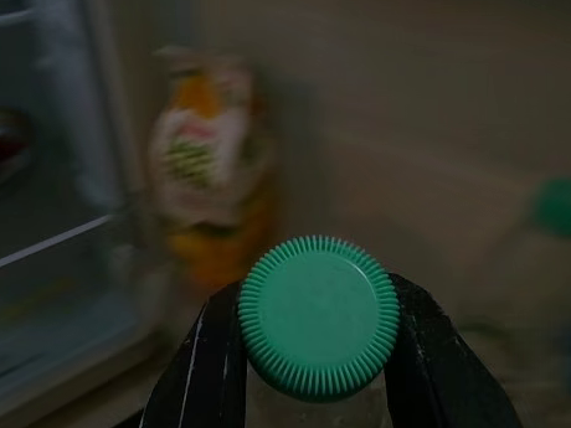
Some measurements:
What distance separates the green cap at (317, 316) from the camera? 8.7 cm
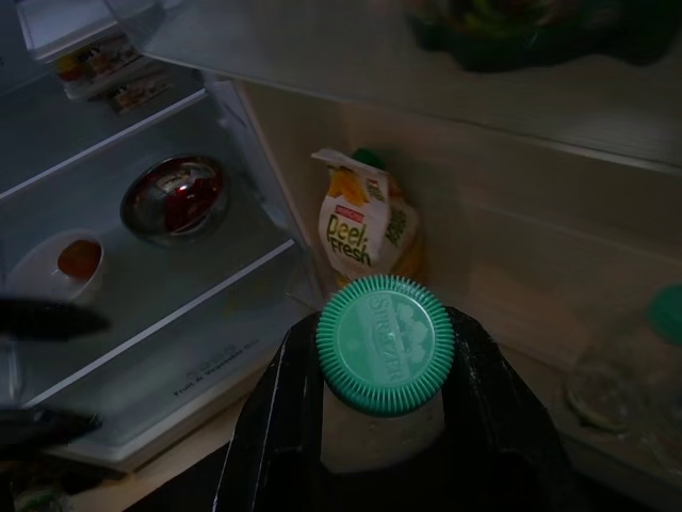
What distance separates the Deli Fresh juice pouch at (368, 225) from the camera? 33.7 cm
